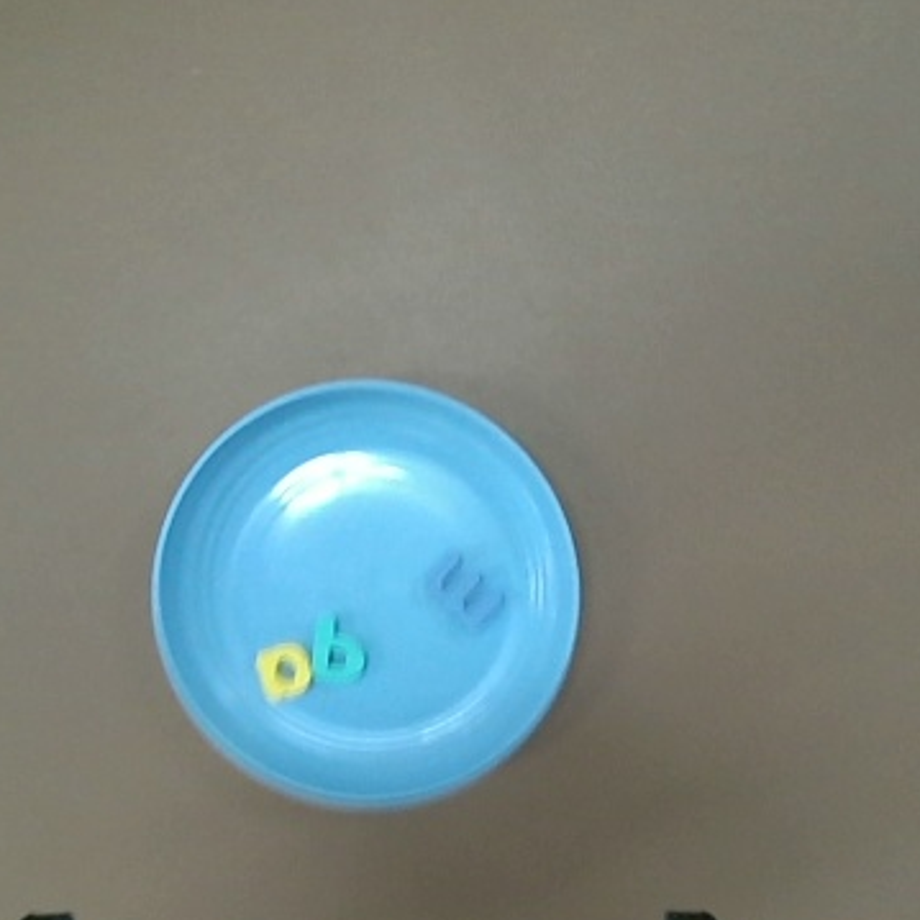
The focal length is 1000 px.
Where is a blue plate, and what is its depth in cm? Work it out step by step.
Location: (377, 485)
Edges: (152, 594), (580, 594)
Span in pixels = 580 - 152 = 428 px
Actual span ~ 19.8 cm
Distance from the camera = focal length * actual span / span in pixels = 1000 * 19.8 / 428 = 46.3 cm
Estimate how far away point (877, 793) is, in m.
0.484
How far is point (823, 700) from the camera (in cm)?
48.1
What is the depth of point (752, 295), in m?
0.469
